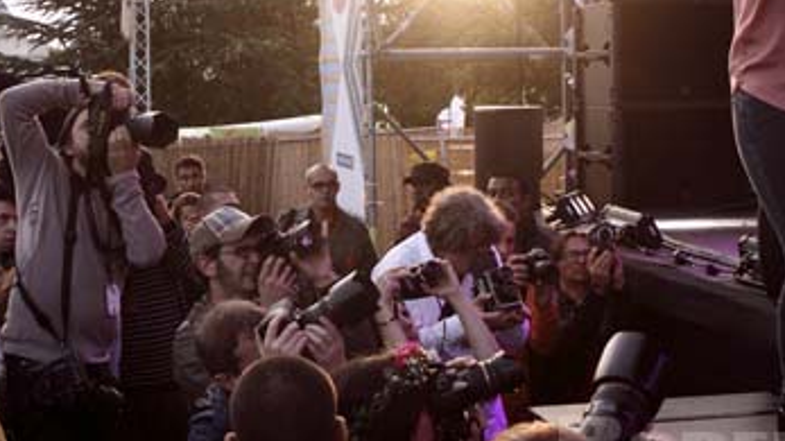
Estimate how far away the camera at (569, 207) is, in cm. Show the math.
Endpoints: (547, 214), (598, 214)
Actual size ≈ 24.6 cm
Apparent size = 598 - 547 = 51 px
Focal length ≈ 1210 px
Distance from the camera = focal length × actual size / apparent size = 1210 × 24.6 / 51 = 583.6 cm
